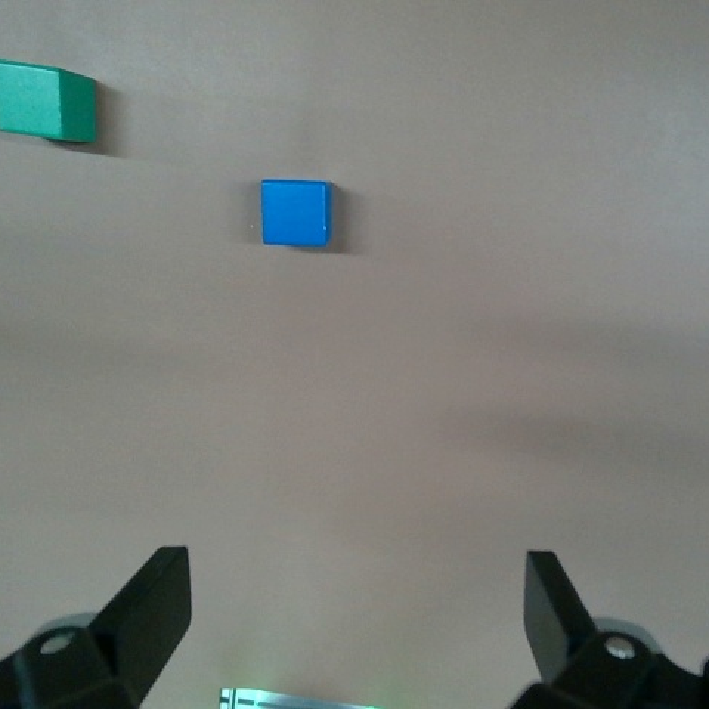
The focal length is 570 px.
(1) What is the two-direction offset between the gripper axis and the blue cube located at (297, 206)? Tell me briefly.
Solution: Move the gripper 6.7 cm left and 14.4 cm up.
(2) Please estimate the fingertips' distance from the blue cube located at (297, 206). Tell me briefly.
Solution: Distance is 34.0 cm.
